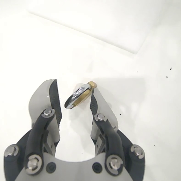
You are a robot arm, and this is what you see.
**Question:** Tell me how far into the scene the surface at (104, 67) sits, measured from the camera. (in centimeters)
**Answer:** That's 16.6 centimeters.

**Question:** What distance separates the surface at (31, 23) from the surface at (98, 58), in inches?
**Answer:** Just about 5.6 inches.

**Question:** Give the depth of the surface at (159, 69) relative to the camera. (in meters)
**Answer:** The surface at (159, 69) sits about 0.156 meters away.

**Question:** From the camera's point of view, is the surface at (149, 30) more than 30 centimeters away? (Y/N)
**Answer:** N

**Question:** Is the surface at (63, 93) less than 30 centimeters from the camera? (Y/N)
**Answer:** Y

